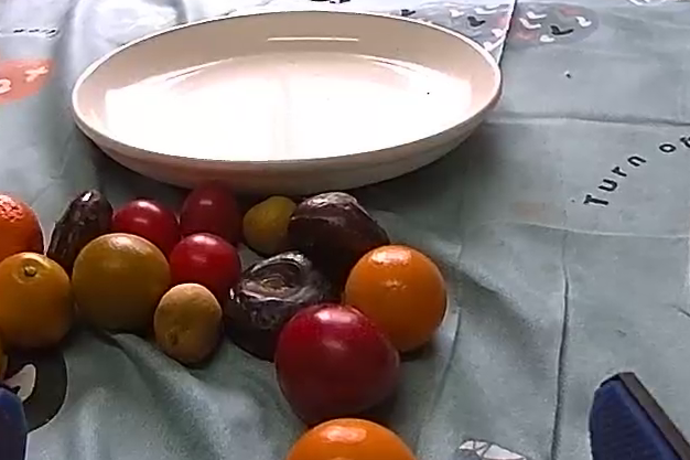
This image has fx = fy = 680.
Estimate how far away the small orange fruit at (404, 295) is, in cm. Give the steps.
Physical size ≈ 3.7 cm
Opposite edges: (360, 258), (438, 325)
Apparent size = sqrt((438 - 360)^2 + (325 - 258)^2) = 103 px
Depth = focal length * physical size / apparent size = 680 * 3.7 / 103 = 24.4 cm
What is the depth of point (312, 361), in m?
0.21
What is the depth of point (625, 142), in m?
0.35
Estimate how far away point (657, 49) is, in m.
0.46
